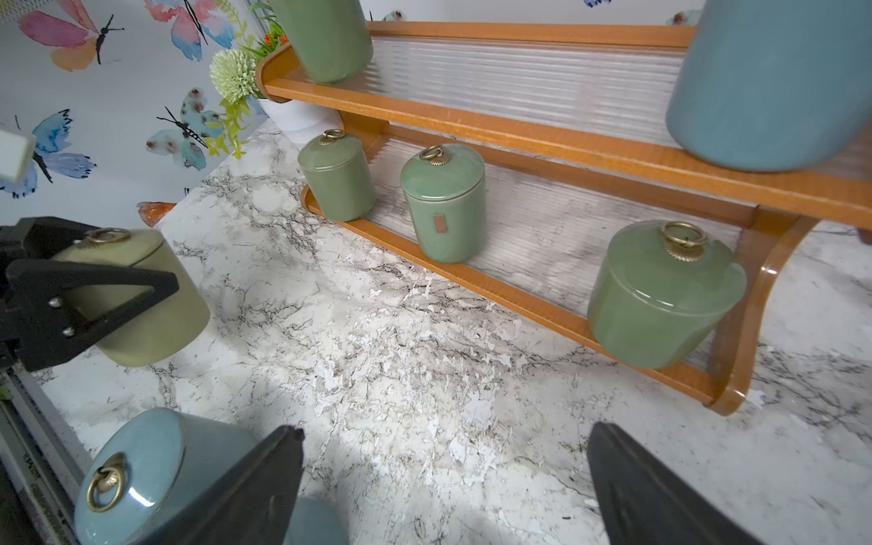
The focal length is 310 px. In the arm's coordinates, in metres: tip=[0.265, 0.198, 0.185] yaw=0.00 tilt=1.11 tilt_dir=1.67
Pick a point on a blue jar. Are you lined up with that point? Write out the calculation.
Blue jar: at (770, 105)
Where the gripper would land if lowered vertically: (491, 487)
Gap right in the image ~ 0.136 m
Gap up in the image ~ 0.110 m
Image right, in the arm's axes = (cos(yaw), sin(yaw)) = (cos(0.00), sin(0.00)) = (1.000, 0.000)
Image up, in the arm's axes = (-sin(yaw), cos(yaw)) = (0.000, 1.000)
Move = gap right * image right + gap up * image up = 0.136 * (1.000, 0.000) + 0.110 * (0.000, 1.000) = (0.136, 0.110) m
New position = tip + move = (0.265, 0.198) + (0.136, 0.110) = (0.401, 0.308) m
Distance to move = sqrt(0.136**2 + 0.110**2) = 0.175 m
Lined up (within 0.02 m)? 0.175 >= 0.02, so no
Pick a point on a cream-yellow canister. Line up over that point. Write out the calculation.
Cream-yellow canister: at (170, 324)
Where the gripper would land if lowered vertically: (491, 487)
Gap right in the image ~ -0.252 m
Gap up in the image ~ 0.101 m
Image right, in the arm's axes = (cos(yaw), sin(yaw)) = (cos(0.00), sin(0.00)) = (1.000, 0.000)
Image up, in the arm's axes = (-sin(yaw), cos(yaw)) = (0.000, 1.000)
Move = gap right * image right + gap up * image up = -0.252 * (1.000, 0.000) + 0.101 * (0.000, 1.000) = (-0.252, 0.101) m
New position = tip + move = (0.265, 0.198) + (-0.252, 0.101) = (0.013, 0.299) m
Distance to move = sqrt((-0.252)**2 + 0.101**2) = 0.271 m
Lined up already (within 0.02 m)? 0.271 >= 0.02, so no
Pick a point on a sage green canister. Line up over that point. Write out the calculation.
Sage green canister: at (670, 280)
Where the gripper would land if lowered vertically: (491, 487)
Gap right in the image ~ 0.122 m
Gap up in the image ~ 0.091 m
Image right, in the arm's axes = (cos(yaw), sin(yaw)) = (cos(0.00), sin(0.00)) = (1.000, 0.000)
Image up, in the arm's axes = (-sin(yaw), cos(yaw)) = (0.000, 1.000)
Move = gap right * image right + gap up * image up = 0.122 * (1.000, 0.000) + 0.091 * (0.000, 1.000) = (0.122, 0.091) m
New position = tip + move = (0.265, 0.198) + (0.122, 0.091) = (0.387, 0.289) m
Distance to move = sqrt(0.122**2 + 0.091**2) = 0.152 m
Lined up already (within 0.02 m)? 0.152 >= 0.02, so no
